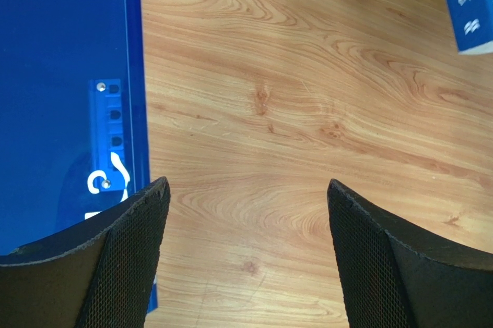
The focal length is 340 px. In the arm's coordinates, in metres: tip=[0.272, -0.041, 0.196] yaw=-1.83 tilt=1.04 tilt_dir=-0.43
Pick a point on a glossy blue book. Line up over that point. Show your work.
Glossy blue book: at (30, 152)
Spot straight below the gripper: (193, 188)
Error right in the image ≈ -0.140 m
Error up in the image ≈ 0.027 m
Image right, in the arm's axes = (cos(yaw), sin(yaw)) = (cos(-1.83), sin(-1.83)) = (-0.256, -0.967)
Image up, in the arm's axes = (-sin(yaw), cos(yaw)) = (0.967, -0.256)
Move = error right × image right + error up × image up = -0.140 × (-0.256, -0.967) + 0.027 × (0.967, -0.256) = (0.062, 0.128) m
Target = tip + move = (0.272, -0.041) + (0.062, 0.128) = (0.334, 0.087) m
Length of the move = √(0.062² + 0.128²) = 0.142 m
Lined up before the move (within 0.02 m)? 0.142 ≥ 0.02, so no
